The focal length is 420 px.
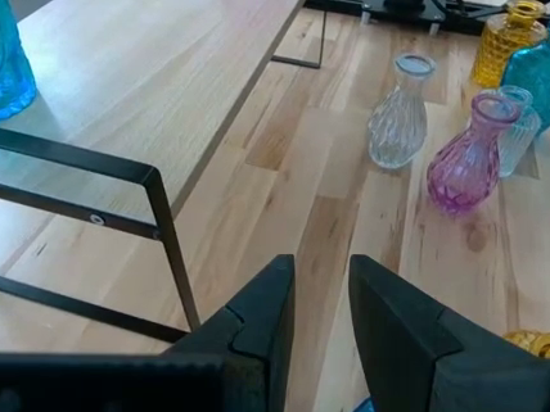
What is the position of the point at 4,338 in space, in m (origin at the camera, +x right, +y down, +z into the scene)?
(-0.199, 0.098, 0.312)

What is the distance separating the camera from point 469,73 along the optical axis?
1.829 feet

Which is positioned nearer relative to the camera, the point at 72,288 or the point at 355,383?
the point at 355,383

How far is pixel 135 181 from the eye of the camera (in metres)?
0.17

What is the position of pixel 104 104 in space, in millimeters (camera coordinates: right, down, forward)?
(-105, -63, 260)

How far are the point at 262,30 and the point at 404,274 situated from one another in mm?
232

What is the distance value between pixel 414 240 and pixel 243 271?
156mm

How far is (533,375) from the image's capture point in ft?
0.13

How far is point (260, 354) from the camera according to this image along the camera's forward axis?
0.06m

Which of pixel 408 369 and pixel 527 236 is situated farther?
pixel 527 236

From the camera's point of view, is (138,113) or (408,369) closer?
(408,369)

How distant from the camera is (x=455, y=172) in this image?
0.36 meters

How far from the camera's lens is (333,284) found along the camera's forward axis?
1.131 ft

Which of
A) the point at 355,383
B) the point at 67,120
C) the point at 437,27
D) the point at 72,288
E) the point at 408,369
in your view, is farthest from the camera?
the point at 437,27

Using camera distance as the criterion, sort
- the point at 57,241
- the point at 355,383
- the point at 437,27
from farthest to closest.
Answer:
the point at 437,27
the point at 57,241
the point at 355,383

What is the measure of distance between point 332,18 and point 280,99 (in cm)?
23.5

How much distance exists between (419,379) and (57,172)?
0.21 m

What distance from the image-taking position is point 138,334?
0.32 m

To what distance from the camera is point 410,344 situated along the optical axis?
66mm

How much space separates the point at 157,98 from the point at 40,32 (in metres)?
0.13

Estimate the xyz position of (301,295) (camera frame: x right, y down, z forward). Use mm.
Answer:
(21, 73, 337)

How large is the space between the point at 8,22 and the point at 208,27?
141 millimetres

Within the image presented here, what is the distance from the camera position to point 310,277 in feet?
1.14
